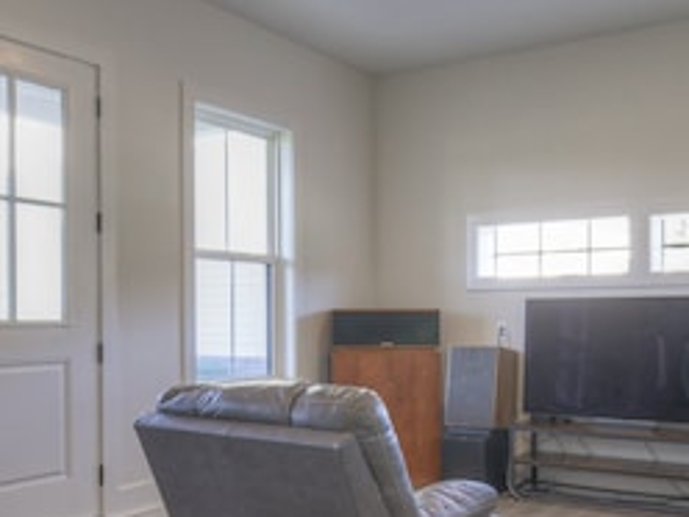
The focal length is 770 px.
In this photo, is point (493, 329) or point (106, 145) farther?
point (493, 329)

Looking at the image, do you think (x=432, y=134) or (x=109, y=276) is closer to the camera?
(x=109, y=276)

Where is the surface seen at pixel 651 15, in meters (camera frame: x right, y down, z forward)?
(1.93, -1.50, 4.71)

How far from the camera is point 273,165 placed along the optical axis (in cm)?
541

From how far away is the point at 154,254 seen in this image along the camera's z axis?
14.6ft

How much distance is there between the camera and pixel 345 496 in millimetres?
2074

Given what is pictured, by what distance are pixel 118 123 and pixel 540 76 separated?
9.19 feet

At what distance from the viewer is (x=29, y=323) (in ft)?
12.5

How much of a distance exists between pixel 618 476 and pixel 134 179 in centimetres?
345

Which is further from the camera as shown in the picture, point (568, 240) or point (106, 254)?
point (568, 240)

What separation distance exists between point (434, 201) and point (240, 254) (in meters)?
1.58

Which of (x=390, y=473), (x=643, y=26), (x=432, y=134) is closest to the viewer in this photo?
(x=390, y=473)

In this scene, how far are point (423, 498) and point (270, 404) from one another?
62 cm

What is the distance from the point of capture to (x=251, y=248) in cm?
520

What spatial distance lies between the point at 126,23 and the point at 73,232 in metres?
1.18

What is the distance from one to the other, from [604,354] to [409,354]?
1291 mm

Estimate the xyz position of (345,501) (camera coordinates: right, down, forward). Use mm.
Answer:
(14, 671, 2081)

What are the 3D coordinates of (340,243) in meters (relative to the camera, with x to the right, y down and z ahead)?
(0.01, -0.09, 5.78)

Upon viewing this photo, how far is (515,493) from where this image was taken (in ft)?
15.9

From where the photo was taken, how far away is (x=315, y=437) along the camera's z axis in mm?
2095

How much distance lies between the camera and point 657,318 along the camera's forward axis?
4.43m

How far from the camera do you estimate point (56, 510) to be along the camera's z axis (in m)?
3.85

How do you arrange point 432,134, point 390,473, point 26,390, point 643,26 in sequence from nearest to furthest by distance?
point 390,473
point 26,390
point 643,26
point 432,134
